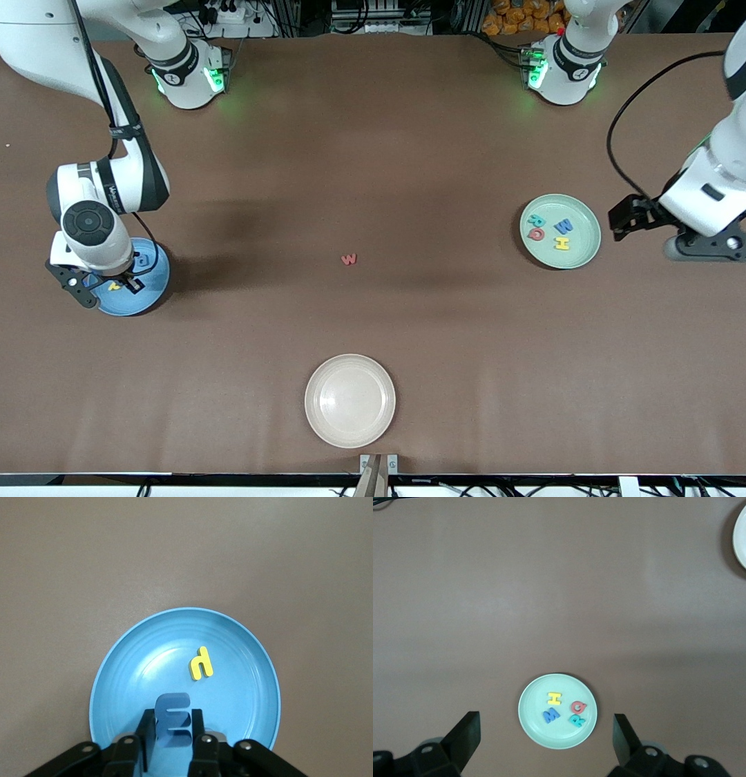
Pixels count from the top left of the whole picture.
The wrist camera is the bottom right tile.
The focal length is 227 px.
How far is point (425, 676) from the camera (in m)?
0.61
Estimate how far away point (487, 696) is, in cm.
60.2
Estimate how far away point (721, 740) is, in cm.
57.0
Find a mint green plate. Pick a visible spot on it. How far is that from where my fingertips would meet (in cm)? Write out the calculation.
Where the fingertips would meet: at (547, 725), depth ≈ 16.4 cm
Mint green plate: at (565, 686), depth ≈ 57.8 cm
Ahead = object depth − fingertip depth = 57.8 − 16.4 = 41.4 cm
Right of the fingertips ≈ 2.1 cm
Down from the fingertips ≈ 5.7 cm
Straight-line distance = √(ahead² + right² + down²) = √(41.4² + 2.1² + 5.7²) = 41.8 cm
